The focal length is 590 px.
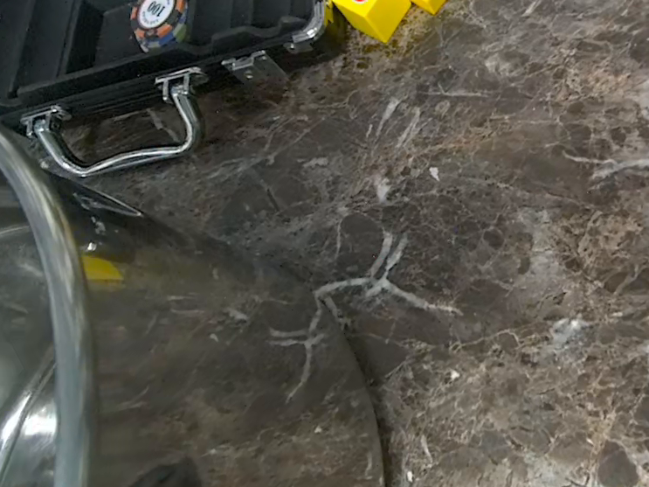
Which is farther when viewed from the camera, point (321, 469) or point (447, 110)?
point (447, 110)

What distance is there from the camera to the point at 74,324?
157mm

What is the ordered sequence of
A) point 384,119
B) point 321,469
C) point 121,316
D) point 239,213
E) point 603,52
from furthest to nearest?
point 239,213 → point 384,119 → point 603,52 → point 321,469 → point 121,316

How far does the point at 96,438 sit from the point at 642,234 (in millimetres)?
214

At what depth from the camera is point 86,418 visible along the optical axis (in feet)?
0.486

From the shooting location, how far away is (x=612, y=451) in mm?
235

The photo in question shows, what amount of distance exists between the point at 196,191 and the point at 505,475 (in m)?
0.233

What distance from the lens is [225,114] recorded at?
15.23 inches

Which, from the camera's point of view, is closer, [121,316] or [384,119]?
[121,316]

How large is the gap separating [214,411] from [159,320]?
2.9cm

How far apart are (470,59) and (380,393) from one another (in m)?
0.167

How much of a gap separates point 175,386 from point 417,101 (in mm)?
199

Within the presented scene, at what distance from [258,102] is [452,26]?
129 millimetres

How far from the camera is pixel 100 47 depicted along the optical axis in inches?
17.55

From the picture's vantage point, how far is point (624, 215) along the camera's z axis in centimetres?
24.9

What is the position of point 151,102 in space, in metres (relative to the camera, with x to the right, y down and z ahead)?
(-0.102, -0.084, 0.396)

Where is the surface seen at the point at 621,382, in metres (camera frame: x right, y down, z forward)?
(0.126, 0.056, 0.237)

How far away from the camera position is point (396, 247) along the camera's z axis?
0.307 meters

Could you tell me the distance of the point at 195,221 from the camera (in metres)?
0.378

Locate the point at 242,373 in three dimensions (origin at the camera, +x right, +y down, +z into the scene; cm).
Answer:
(-2.3, 3.6, 20.4)

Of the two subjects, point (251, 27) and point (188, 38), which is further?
point (188, 38)

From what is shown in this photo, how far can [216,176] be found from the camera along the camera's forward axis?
37.9 centimetres

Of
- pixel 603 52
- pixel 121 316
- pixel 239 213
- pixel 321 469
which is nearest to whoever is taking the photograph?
pixel 121 316
